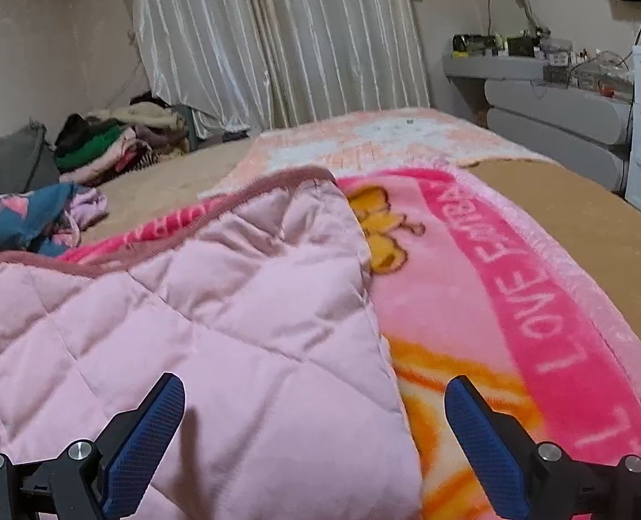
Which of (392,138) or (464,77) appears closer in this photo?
(392,138)

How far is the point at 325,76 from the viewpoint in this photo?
2.30m

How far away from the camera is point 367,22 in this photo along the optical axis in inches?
81.84

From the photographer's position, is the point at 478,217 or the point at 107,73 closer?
the point at 478,217

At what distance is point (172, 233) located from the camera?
1.904ft

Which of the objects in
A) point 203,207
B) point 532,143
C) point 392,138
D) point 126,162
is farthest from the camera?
point 126,162

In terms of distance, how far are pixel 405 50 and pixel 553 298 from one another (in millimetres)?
2534

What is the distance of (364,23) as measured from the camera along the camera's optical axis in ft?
6.84

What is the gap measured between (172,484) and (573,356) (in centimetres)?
26.4

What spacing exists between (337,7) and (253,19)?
1.993 feet

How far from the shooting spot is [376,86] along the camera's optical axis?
2.36 m

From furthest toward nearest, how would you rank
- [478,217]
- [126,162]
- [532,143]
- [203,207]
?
[126,162] > [532,143] > [203,207] > [478,217]

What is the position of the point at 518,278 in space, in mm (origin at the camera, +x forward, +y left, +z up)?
(289, -189, -15)

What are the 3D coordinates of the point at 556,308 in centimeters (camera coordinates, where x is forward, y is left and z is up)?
(24.4, -20.3, -3.8)

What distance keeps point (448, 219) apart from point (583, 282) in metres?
0.19

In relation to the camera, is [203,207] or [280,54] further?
[280,54]

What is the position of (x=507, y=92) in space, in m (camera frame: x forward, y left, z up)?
(1.549, -1.031, 0.948)

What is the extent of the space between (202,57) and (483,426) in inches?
108.95

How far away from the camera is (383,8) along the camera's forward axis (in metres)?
2.00

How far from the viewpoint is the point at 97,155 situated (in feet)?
5.50

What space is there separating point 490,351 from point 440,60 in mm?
2704

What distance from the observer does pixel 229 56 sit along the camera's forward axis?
85.23 inches

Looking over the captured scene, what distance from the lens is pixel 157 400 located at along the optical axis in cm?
9.2
